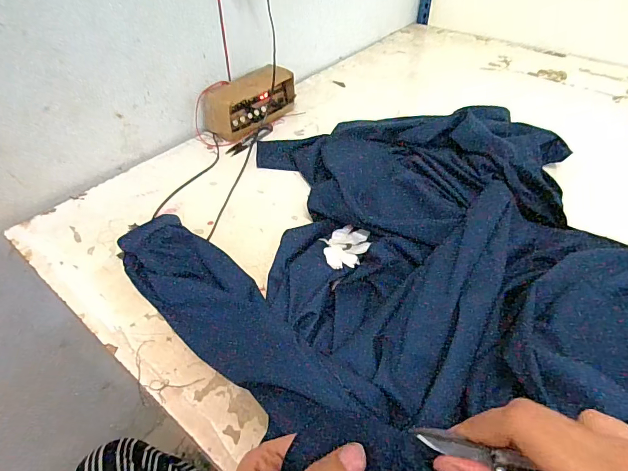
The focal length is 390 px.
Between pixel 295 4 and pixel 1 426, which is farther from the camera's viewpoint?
pixel 295 4

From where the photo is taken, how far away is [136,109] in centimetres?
64.4

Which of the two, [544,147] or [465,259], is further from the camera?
[544,147]

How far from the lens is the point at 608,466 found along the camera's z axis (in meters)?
0.16

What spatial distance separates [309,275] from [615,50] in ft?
3.66

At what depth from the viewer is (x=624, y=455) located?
16.6cm

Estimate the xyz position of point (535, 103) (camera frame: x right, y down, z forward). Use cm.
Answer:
(47.3, -28.3, 84.3)

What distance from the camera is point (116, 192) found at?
621mm

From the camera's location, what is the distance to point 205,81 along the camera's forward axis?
71.5 centimetres

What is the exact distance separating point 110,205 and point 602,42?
126.1cm

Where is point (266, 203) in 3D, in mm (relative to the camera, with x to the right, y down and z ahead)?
(-74, -50, 607)

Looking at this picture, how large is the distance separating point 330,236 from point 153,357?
0.26 metres

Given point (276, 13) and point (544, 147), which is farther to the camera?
point (276, 13)

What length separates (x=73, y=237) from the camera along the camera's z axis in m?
0.55

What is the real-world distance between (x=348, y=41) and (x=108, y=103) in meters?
0.66

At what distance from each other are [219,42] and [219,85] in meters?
0.07

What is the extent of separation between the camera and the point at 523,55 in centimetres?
99.9

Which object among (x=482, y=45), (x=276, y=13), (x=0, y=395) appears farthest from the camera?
(x=482, y=45)

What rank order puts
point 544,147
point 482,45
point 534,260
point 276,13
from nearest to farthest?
point 534,260 < point 544,147 < point 276,13 < point 482,45

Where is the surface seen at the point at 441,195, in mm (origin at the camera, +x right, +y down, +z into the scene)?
(177, -56, 547)

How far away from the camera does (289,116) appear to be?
0.79 meters

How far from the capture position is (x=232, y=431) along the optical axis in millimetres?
376

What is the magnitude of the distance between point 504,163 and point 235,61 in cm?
52.6
